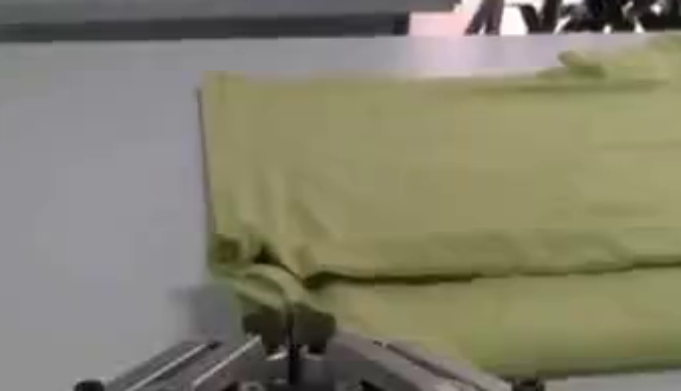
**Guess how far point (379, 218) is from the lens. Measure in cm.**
32.4

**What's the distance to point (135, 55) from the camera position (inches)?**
21.0

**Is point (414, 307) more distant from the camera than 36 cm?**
No

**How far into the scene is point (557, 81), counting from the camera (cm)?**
50.8

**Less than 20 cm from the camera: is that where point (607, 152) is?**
No

